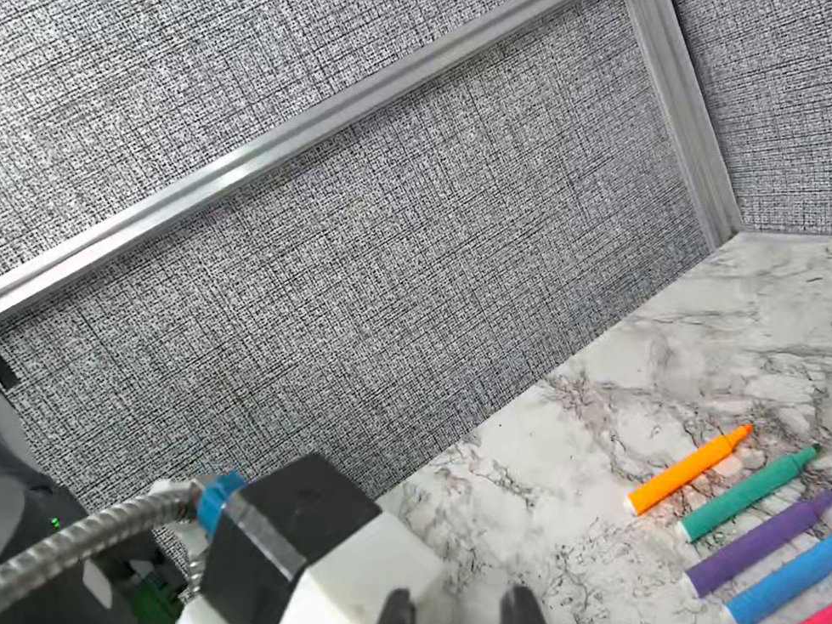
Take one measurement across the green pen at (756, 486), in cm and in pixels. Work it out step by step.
Real span ≈ 11.8 cm
Edge pixels: (683, 533), (819, 447)
Span in pixels = √((819 − 683)² + (533 − 447)²) = 161 px
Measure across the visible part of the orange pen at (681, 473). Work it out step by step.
Real span ≈ 12.0 cm
Edge pixels: (631, 507), (752, 426)
Span in pixels = √((752 − 631)² + (507 − 426)²) = 146 px
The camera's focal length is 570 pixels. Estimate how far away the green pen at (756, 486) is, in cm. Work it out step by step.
Depth = focal length × real span / span in pixels = 570 × 11.8 / 161 = 41.8 cm
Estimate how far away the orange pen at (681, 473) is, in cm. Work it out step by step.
Depth = focal length × real span / span in pixels = 570 × 12.0 / 146 = 46.8 cm
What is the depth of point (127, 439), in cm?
63.4
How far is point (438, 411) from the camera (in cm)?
76.1
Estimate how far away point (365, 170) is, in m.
0.69
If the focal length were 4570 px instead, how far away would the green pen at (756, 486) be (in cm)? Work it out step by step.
Depth = focal length × real span / span in pixels = 4570 × 11.8 / 161 = 334.9 cm
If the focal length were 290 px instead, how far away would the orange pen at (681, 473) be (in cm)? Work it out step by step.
Depth = focal length × real span / span in pixels = 290 × 12.0 / 146 = 23.8 cm
